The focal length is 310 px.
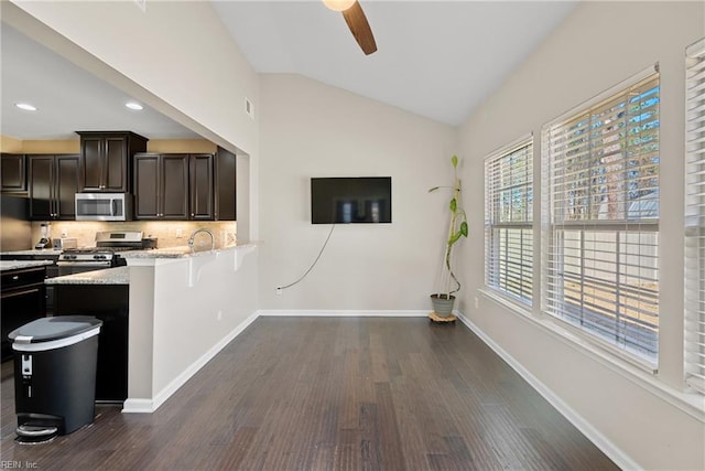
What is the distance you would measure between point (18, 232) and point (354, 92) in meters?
5.52

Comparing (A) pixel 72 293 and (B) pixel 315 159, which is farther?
(B) pixel 315 159

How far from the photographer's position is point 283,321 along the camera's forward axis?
14.5 ft

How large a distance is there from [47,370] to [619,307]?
138 inches

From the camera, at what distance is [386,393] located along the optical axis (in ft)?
8.19

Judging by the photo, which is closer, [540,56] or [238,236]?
[540,56]

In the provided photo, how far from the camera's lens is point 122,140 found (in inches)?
184

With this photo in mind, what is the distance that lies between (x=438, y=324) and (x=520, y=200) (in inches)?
80.4

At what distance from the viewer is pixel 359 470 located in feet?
5.58

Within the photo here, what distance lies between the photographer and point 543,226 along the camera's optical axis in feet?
8.36

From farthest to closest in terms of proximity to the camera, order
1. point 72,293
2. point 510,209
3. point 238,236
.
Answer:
point 238,236, point 510,209, point 72,293

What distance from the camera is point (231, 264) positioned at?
3770mm

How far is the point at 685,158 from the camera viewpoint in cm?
141

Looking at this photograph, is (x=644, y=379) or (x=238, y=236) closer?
(x=644, y=379)

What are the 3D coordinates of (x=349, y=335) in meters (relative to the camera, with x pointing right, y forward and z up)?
(-0.03, 3.83, -1.23)

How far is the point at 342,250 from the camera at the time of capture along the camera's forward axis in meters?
4.63

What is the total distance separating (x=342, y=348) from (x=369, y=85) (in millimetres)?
3358

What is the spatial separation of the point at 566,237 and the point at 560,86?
3.68 ft

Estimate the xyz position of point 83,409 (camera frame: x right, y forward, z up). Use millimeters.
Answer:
(-1785, 2064, -1154)

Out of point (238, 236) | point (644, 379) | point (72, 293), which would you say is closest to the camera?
point (644, 379)

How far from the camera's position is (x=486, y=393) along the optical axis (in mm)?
2500

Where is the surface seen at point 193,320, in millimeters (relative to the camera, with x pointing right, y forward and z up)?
(-1476, 2889, -787)

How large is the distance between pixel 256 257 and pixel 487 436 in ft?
11.8
